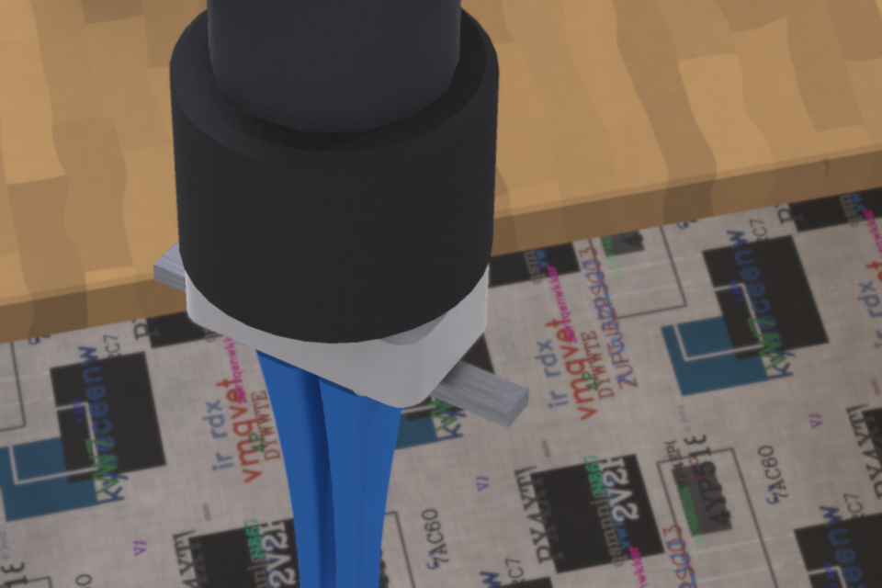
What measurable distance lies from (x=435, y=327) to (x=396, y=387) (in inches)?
0.67

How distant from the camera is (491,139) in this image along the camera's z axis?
66.1 centimetres

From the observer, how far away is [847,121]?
120.0 cm

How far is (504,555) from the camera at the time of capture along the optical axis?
2125 mm

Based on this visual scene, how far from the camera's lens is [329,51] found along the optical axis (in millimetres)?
623

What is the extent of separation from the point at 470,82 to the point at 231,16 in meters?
0.058

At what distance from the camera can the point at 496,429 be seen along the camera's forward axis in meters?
2.186

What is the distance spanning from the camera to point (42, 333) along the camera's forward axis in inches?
46.17

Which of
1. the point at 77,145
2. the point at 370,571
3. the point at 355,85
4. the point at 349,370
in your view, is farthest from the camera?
the point at 77,145

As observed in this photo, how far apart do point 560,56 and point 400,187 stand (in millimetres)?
588

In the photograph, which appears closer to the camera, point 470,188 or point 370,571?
point 470,188

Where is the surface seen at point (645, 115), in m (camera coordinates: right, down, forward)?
(0.084, -0.074, 1.202)

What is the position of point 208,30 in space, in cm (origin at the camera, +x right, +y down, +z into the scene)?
(-5.2, -5.9, 65.4)

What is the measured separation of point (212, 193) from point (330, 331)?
0.042 m

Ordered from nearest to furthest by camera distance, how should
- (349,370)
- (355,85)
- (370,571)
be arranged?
(355,85) → (349,370) → (370,571)

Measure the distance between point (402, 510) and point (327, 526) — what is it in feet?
4.564

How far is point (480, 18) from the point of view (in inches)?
48.49

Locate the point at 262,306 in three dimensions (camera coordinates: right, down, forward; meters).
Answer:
(-0.041, 0.003, 0.663)

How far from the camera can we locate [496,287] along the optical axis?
2.260 meters

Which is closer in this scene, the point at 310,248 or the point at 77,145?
the point at 310,248

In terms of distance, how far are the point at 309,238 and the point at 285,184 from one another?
0.015m

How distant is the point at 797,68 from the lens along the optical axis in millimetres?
1216

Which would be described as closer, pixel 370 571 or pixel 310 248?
pixel 310 248
